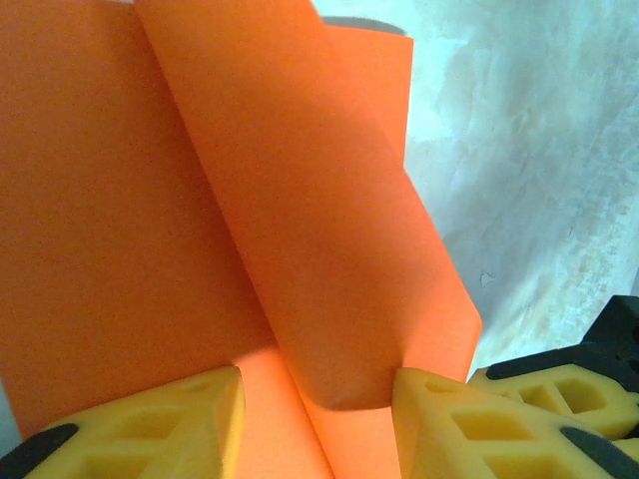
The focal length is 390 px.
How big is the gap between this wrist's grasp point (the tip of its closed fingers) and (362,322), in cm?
2.1

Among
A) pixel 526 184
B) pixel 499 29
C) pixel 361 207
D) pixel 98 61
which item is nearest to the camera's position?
pixel 98 61

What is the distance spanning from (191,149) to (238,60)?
1.8 cm

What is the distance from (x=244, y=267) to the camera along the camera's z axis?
8.4 cm

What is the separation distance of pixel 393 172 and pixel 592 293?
35.0cm

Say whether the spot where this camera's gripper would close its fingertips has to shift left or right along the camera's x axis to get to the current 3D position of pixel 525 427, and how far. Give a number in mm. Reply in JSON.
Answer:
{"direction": "right", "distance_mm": 35}

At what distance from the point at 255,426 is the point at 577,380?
0.316 ft

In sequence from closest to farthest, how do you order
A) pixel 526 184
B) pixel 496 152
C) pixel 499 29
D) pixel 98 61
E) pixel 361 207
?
pixel 98 61 → pixel 361 207 → pixel 499 29 → pixel 496 152 → pixel 526 184

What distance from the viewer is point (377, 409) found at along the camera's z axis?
95 millimetres

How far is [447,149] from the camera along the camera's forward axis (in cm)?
12.8

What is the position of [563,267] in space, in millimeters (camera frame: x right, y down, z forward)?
(167, 17, 259)

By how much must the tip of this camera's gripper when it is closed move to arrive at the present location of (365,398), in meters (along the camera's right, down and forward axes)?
(0.012, 0.002, -0.002)

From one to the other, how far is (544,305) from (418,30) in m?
0.214

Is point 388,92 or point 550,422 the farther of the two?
point 388,92

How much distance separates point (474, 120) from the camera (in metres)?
0.135

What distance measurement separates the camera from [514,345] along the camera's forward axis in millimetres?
230

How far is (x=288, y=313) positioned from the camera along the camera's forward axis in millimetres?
82

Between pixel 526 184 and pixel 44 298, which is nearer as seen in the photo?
pixel 44 298

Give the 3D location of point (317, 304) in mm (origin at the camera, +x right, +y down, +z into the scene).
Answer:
(1, 13, 82)

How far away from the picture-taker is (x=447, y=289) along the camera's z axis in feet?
0.310

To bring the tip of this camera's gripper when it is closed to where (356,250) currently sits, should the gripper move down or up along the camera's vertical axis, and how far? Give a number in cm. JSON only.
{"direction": "up", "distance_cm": 3.3}

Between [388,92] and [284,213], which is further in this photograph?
[388,92]

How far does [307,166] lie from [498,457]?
5.7 cm

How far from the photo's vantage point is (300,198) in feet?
0.247

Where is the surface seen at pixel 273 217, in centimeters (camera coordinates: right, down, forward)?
(-0.8, -0.5, 7.5)

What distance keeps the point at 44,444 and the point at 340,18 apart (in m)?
0.097

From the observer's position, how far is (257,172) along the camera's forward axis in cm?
7.2
